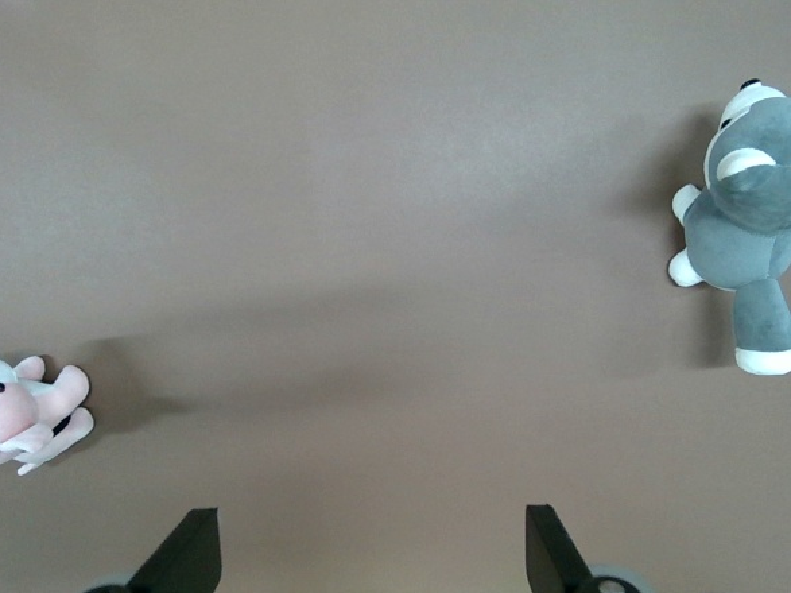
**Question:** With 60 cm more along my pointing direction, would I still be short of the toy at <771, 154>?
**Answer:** No.

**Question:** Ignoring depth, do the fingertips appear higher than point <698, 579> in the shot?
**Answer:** Yes.

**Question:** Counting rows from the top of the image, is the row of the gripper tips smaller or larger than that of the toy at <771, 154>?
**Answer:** The row number is larger for the gripper tips.

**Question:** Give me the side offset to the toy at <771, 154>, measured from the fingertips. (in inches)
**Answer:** 12.2 in right, roughly.

